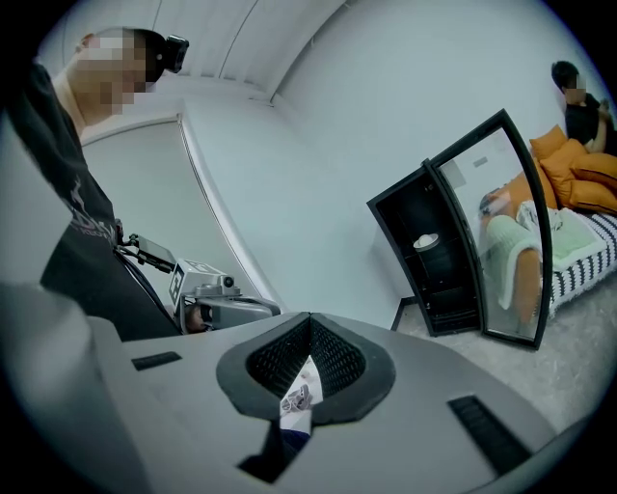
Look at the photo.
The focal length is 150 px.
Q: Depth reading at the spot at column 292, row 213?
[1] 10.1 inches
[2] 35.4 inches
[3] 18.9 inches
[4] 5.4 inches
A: 2
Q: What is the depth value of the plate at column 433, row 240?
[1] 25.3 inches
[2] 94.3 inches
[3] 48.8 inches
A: 1
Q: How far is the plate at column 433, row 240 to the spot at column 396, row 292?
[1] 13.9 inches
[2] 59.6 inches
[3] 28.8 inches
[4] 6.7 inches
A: 3
